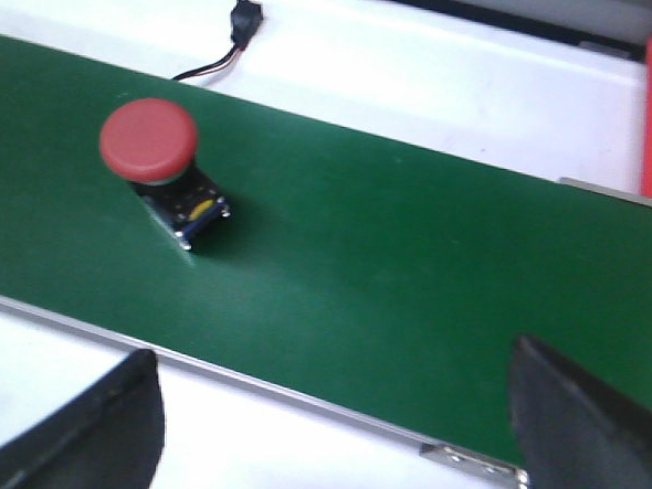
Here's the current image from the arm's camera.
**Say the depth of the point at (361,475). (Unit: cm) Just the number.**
30.2

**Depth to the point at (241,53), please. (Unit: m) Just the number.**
0.415

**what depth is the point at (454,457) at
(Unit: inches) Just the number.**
9.9

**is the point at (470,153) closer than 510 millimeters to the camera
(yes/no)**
yes

